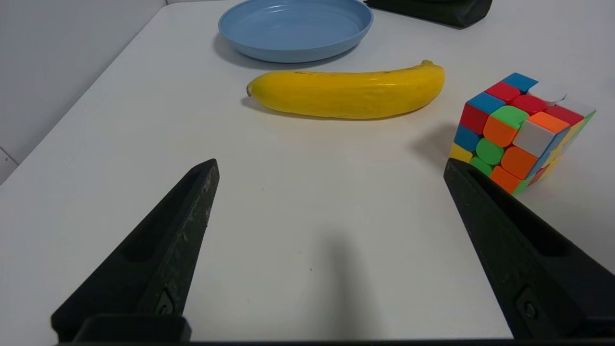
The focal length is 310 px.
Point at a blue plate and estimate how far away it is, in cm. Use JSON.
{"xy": [296, 29], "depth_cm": 43.6}
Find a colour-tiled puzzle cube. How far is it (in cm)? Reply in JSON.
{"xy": [521, 129], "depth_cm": 18.6}
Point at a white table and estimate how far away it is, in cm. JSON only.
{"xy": [298, 240], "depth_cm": 20.1}
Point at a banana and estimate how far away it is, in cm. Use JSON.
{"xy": [348, 93], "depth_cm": 26.7}
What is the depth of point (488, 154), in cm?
21.1
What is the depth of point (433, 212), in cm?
21.1
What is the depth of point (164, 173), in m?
0.250
